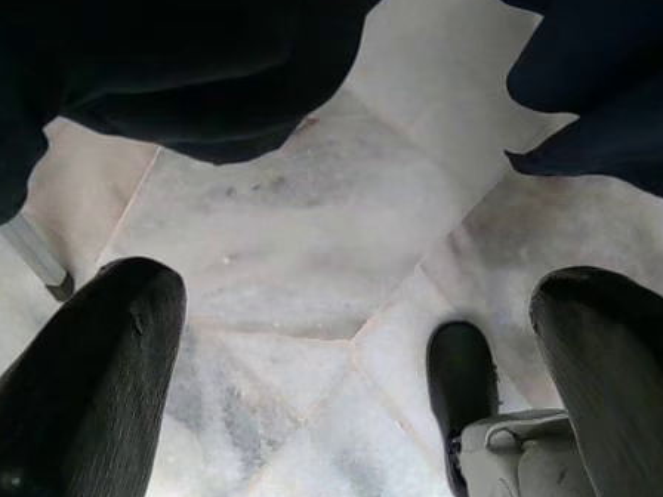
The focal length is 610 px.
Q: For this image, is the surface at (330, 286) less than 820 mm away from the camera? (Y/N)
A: Y.
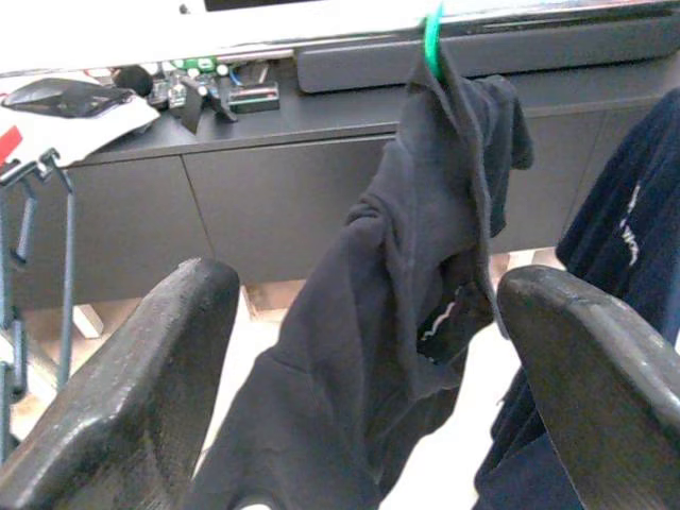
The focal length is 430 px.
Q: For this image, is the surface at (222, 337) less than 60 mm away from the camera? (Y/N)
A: N.
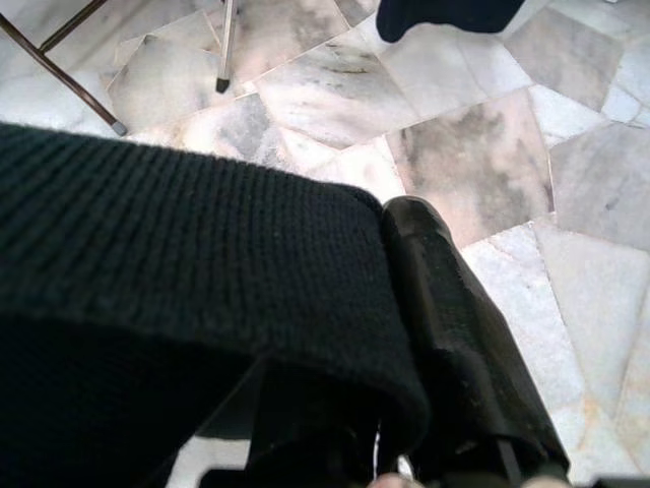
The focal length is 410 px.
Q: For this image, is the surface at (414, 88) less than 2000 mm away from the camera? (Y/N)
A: Y.
